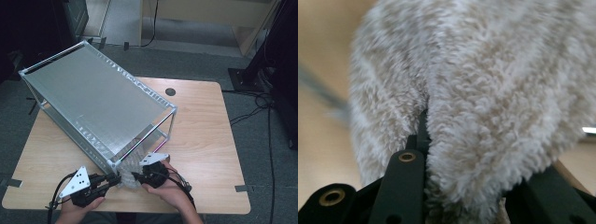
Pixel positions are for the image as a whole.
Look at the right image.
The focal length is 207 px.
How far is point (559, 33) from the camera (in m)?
0.072
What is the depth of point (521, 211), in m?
0.065
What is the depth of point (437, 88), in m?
0.083
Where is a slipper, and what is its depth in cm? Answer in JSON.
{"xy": [486, 95], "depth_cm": 7.5}
